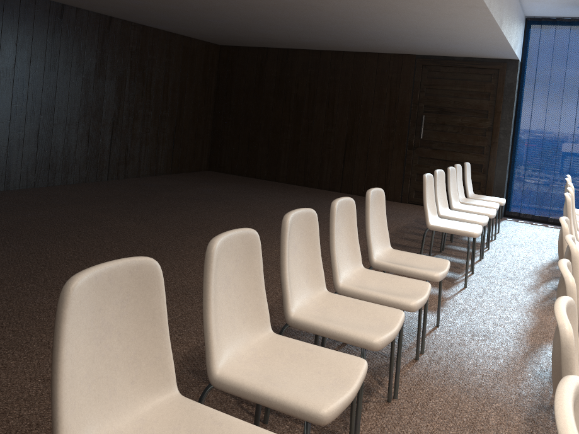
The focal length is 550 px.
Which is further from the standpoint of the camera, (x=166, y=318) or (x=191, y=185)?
(x=191, y=185)

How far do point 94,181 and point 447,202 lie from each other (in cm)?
517

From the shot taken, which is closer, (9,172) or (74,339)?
(74,339)

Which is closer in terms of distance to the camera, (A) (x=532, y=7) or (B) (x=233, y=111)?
(A) (x=532, y=7)

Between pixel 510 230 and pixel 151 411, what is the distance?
6.94m

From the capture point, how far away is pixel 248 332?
7.29 ft

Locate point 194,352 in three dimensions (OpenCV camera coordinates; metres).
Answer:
(-0.52, 0.72, 3.18)

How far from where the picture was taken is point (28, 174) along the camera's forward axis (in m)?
7.23

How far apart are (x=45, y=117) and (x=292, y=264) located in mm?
5823

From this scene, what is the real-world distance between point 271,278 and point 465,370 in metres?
1.77

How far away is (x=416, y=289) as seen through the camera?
3.11 meters

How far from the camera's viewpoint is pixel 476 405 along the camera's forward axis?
291 cm

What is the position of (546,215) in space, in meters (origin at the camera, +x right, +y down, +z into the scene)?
(3.92, -0.02, 8.46)

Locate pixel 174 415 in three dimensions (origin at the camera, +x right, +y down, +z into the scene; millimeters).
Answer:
(-330, 560, 1711)

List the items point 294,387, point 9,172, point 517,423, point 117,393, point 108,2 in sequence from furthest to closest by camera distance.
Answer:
point 9,172, point 108,2, point 517,423, point 294,387, point 117,393

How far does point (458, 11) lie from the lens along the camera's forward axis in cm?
502

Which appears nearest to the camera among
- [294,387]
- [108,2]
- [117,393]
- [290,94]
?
[117,393]

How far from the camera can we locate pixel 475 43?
692 centimetres

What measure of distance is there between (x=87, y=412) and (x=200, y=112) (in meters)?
9.10

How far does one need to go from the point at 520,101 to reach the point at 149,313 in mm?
7987

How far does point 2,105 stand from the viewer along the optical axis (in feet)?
21.9

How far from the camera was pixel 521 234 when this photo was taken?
7482mm

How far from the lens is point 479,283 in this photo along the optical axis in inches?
197
